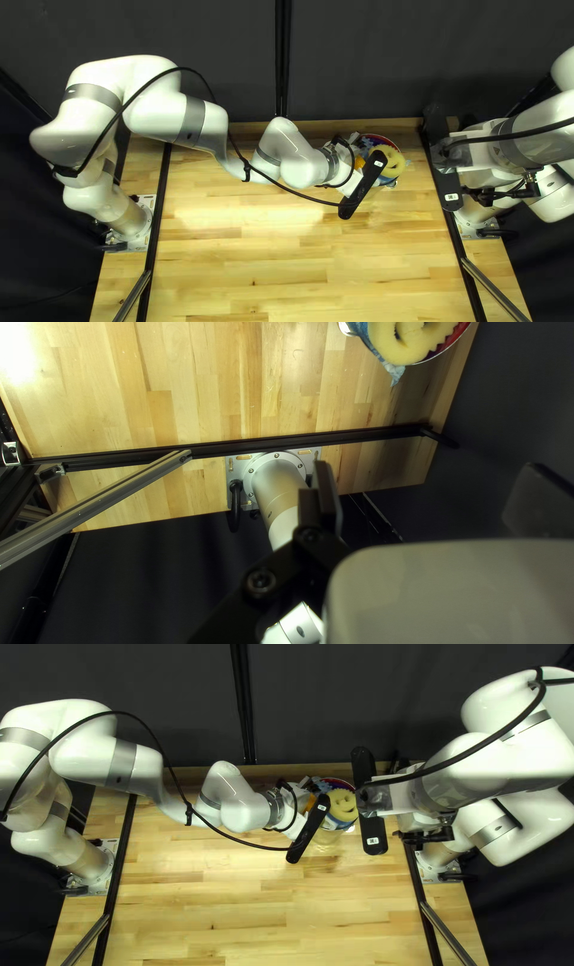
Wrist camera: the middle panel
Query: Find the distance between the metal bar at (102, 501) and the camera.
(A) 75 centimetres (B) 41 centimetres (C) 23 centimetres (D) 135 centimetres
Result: B
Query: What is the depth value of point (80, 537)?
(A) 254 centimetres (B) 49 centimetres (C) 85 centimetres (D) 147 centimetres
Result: C
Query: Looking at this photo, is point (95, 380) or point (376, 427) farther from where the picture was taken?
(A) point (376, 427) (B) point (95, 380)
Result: A
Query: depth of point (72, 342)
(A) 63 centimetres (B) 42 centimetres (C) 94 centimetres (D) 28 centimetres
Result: B
